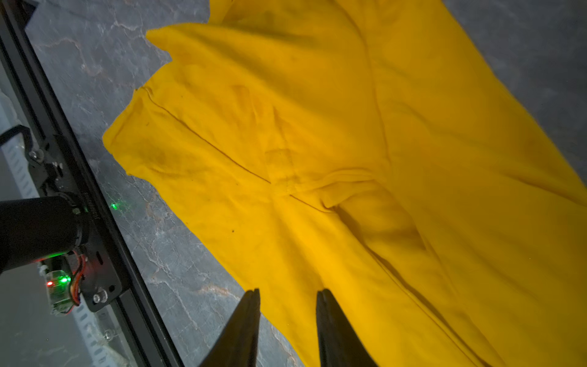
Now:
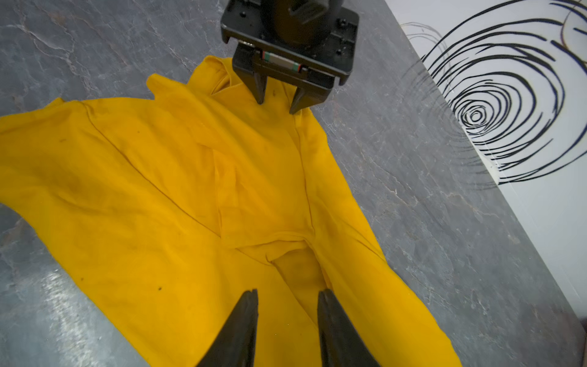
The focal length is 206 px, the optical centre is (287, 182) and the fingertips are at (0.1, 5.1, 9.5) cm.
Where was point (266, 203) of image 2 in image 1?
[317, 136]
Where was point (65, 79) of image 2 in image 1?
[146, 54]
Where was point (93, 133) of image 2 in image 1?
[158, 110]
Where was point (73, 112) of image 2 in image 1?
[142, 98]
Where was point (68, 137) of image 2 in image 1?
[149, 119]
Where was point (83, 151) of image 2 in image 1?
[160, 128]
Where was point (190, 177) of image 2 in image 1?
[233, 126]
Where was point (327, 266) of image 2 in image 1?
[413, 213]
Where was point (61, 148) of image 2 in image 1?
[149, 130]
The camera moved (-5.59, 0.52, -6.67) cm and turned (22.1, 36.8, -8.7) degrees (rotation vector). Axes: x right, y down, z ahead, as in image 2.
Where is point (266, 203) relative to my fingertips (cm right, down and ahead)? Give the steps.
Same point in image 1: (317, 136)
Lens distortion: small
Corrected for the turn = (317, 136) rotated by (-22.1, -36.8, 8.7) degrees = (175, 213)
Disparity in x = 175 − 266 = -91 px
Pixels from centre = 175 − 287 = -112 px
Depth = (focal length × move right − pixels from centre × move ahead) ÷ disparity = (206 × (-5.59) − (-112) × (-6.67)) ÷ (-91) = (-1151.54 − 747.04) ÷ (-91) = -1898.58 ÷ (-91) = 20.9 cm
Right of the camera = (x − centre x) × depth ÷ focal length = (266 − 287) × 20.9 ÷ 206 = -2.1 cm
Down from the camera = (y − centre y) × depth ÷ focal length = (203 − 182) × 20.9 ÷ 206 = 2.1 cm
Offset = (right, down, depth) − fingertips = (-2.1, 2.1, 20.9) − (0.1, 5.1, 9.5) = (-2.2, -3.0, 11.4) cm
Between the fingers? no
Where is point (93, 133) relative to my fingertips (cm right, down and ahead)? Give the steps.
Same point in image 1: (158, 110)
Lens distortion: small
Corrected for the turn = (158, 110) rotated by (-22.1, -36.8, 8.7) degrees = (-145, 112)
Disparity in x = -145 − 93 = -238 px
Pixels from centre = -145 − 287 = -432 px
Depth = (focal length × move right − pixels from centre × move ahead) ÷ disparity = (206 × (-5.59) − (-432) × (-6.67)) ÷ (-238) = (-1151.54 − 2881.44) ÷ (-238) = -4032.98 ÷ (-238) = 16.9 cm
Right of the camera ≈ -16.0 cm
Down from the camera ≈ -3.8 cm
Offset = (right, down, depth) − fingertips = (-16.0, -3.8, 16.9) − (0.1, 5.1, 9.5) = (-16.1, -8.9, 7.4) cm
Between the fingers? no
